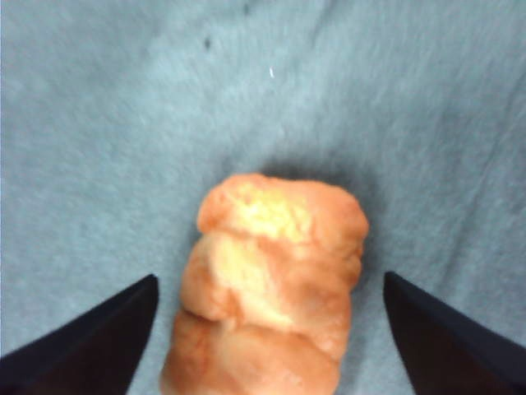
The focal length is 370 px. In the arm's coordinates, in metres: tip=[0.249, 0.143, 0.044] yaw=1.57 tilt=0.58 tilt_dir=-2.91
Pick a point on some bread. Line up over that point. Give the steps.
Bread: at (267, 296)
Spot straight below the gripper: (272, 285)
Error right in the image ≈ 0.001 m
Error up in the image ≈ -0.002 m
Image right, in the arm's axes = (cos(yaw), sin(yaw)) = (cos(1.57), sin(1.57)) = (0.001, 1.000)
Image up, in the arm's axes = (-sin(yaw), cos(yaw)) = (-1.000, 0.001)
Move = error right × image right + error up × image up = 0.001 × (0.001, 1.000) + (-0.002) × (-1.000, 0.001) = (0.002, 0.001) m
Goal = tip + move = (0.249, 0.143) + (0.002, 0.001) = (0.251, 0.144) m
Distance to move = √(0.002² + 0.001²) = 0.002 m
Already lined up (within 0.02 m)? 0.002 < 0.02, so yes
